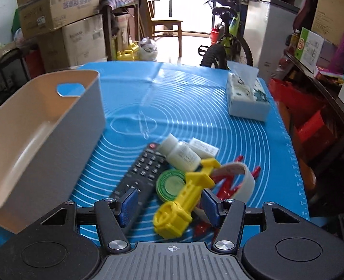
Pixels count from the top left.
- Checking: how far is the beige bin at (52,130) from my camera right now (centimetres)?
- 17.8 centimetres
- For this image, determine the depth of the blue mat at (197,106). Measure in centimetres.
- 41.7 centimetres
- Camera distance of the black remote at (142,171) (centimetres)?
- 26.0 centimetres
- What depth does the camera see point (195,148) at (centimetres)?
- 27.4 centimetres
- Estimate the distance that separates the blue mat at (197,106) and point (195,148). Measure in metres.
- 0.170 metres
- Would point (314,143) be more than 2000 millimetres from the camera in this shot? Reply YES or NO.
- NO
